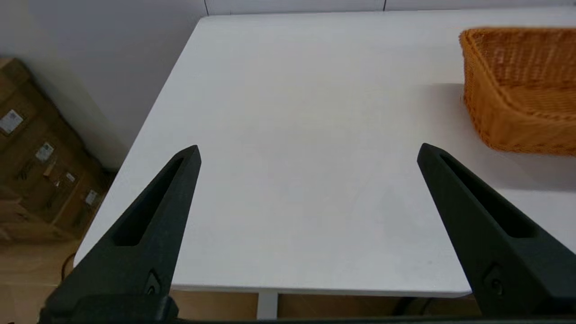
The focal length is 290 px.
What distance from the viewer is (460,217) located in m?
0.094

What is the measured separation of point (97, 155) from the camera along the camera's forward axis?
1.044 meters

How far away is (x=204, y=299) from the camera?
0.819m

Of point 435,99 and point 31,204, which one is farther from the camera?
point 31,204

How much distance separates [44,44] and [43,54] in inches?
1.44

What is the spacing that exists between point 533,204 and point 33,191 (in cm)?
113.7

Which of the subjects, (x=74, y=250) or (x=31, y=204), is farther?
(x=74, y=250)

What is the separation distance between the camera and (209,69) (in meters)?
0.509

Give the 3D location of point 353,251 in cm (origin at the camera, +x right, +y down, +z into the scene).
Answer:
(6.4, 8.9, 30.1)

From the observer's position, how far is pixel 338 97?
1.493ft

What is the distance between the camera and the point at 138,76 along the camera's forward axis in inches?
30.54

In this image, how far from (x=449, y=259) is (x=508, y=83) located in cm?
31.6

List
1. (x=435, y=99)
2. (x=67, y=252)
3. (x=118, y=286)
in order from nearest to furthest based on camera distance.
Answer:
(x=118, y=286) < (x=435, y=99) < (x=67, y=252)

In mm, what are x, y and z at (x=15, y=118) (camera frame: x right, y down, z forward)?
(-735, -127, 763)

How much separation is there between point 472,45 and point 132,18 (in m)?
0.686

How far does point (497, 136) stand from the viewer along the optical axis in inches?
14.01

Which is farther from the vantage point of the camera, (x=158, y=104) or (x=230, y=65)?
(x=230, y=65)

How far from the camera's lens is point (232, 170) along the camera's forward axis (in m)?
0.370

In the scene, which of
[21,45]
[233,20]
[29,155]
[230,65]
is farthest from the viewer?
[29,155]

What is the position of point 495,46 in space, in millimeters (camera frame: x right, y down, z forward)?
(286, -169, 406)

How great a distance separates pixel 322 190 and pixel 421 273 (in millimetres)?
136

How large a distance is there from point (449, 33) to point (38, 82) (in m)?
1.048

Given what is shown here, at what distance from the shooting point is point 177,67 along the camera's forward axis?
51.6 cm
